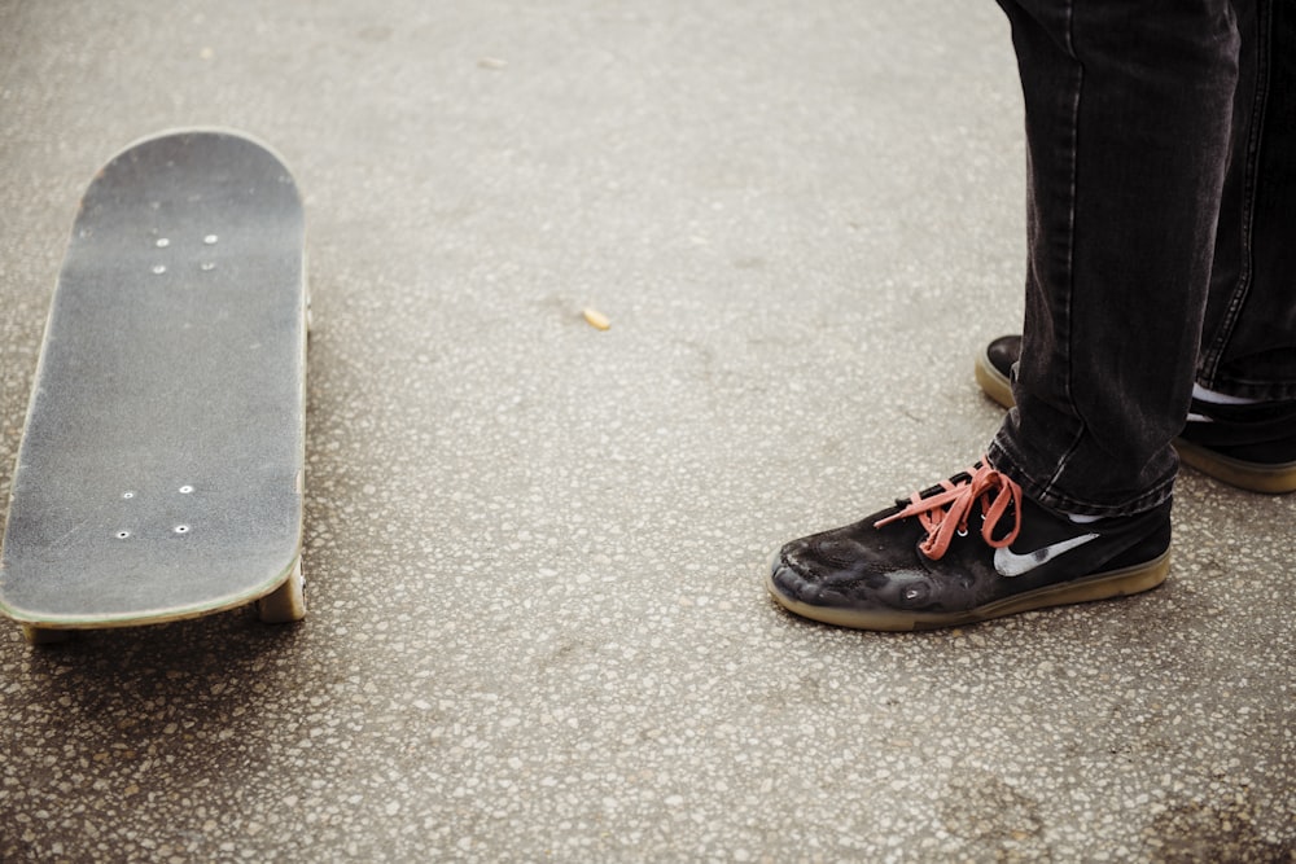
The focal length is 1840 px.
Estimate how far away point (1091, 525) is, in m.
1.30
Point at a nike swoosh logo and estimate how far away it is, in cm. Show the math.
Location: (1036, 557)
Endpoints: (994, 568), (1098, 535)
Apparent size = √((1098 - 994)² + (568 - 535)²) = 109 px
True size ≈ 7.7 cm
Depth = focal length · true size / apparent size = 1840 · 7.7 / 109 = 130.0 cm
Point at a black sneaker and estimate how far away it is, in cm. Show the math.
Location: (964, 558)
Endpoints: (770, 578), (1167, 543)
Apparent size = √((1167 - 770)² + (578 - 543)²) = 399 px
True size ≈ 28.4 cm
Depth = focal length · true size / apparent size = 1840 · 28.4 / 399 = 131.0 cm
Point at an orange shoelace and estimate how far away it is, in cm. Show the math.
Location: (959, 509)
Endpoints: (875, 527), (1020, 494)
Apparent size = √((1020 - 875)² + (527 - 494)²) = 149 px
True size ≈ 10.6 cm
Depth = focal length · true size / apparent size = 1840 · 10.6 / 149 = 130.9 cm
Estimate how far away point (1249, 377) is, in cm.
138.6
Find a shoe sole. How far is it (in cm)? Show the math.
Location: (994, 609)
Endpoints: (788, 609), (1161, 582)
Apparent size = √((1161 - 788)² + (609 - 582)²) = 374 px
True size ≈ 27.0 cm
Depth = focal length · true size / apparent size = 1840 · 27.0 / 374 = 132.8 cm
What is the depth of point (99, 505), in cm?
129.0
